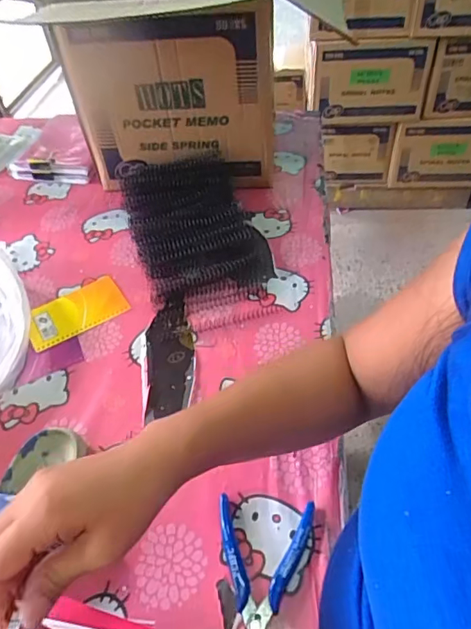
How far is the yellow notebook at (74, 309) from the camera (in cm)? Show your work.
Opposite edges: (29, 338), (122, 292)
Real size ≈ 14.0 cm
Apparent size = sqrt((122 - 29)^2 + (338 - 292)^2) = 104 px
Focal length ≈ 490 px
Depth = focal length * real size / apparent size = 490 * 14.0 / 104 = 66.0 cm
